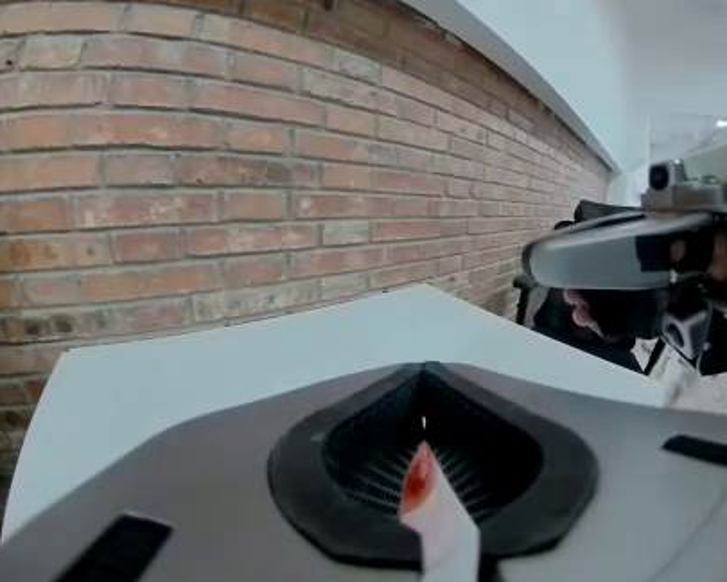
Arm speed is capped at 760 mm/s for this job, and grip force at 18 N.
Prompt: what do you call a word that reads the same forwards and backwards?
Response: a palindrome

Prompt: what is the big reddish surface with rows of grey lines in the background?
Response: a brick wall

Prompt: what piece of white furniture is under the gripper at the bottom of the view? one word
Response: table

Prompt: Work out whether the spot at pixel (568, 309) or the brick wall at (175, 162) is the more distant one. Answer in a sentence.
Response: My answer is the spot at pixel (568, 309).

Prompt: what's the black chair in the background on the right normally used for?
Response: sitting on

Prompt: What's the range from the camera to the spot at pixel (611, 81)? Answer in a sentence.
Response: I'd say 95.3 cm.

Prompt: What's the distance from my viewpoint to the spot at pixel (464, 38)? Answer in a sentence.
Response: Its depth is about 46.1 cm.

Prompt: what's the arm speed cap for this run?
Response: 760 mm/s

